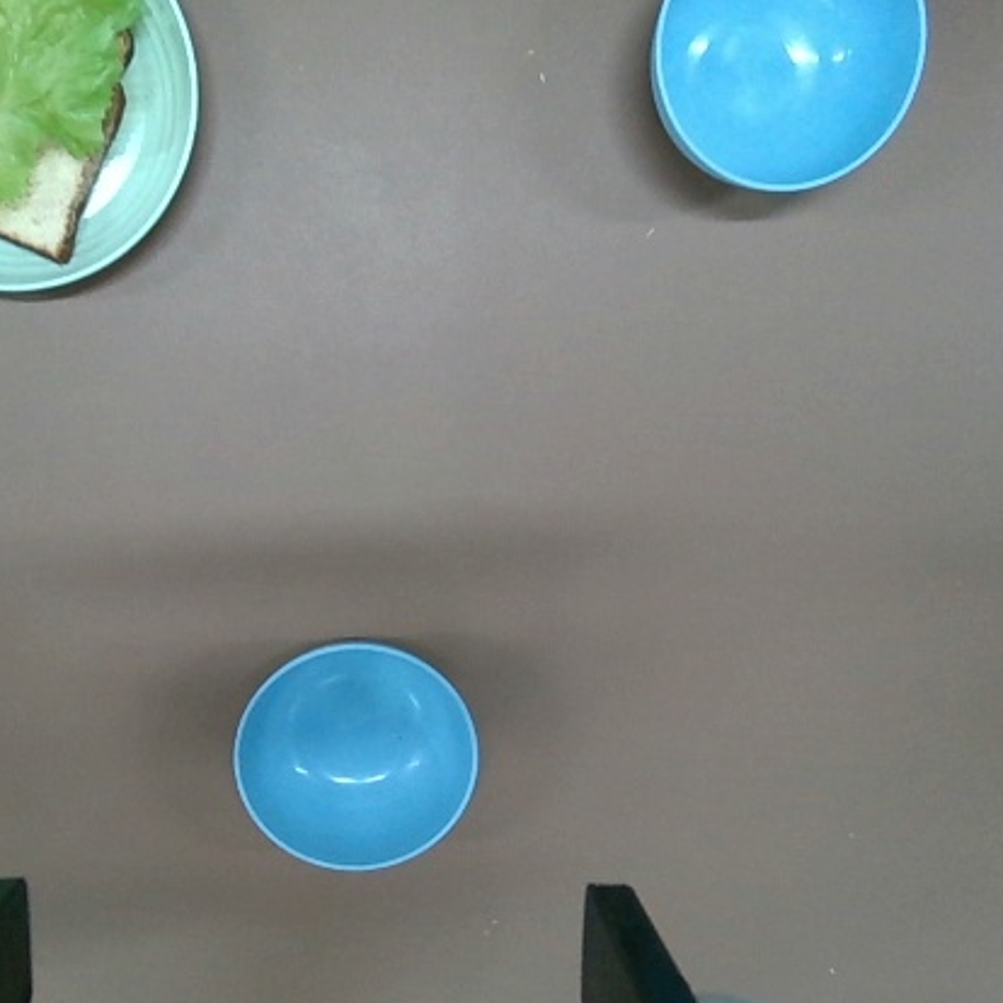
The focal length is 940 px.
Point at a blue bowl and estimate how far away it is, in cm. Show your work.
Location: (786, 54)
Endpoints: (652, 73), (921, 73)
Size in the image = 921 − 652 = 269 px
Actual size ≈ 12.9 cm
Depth = focal length × actual size / size in the image = 940 × 12.9 / 269 = 45.1 cm
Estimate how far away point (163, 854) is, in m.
0.583
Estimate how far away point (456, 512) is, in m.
0.544
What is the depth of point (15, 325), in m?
0.515
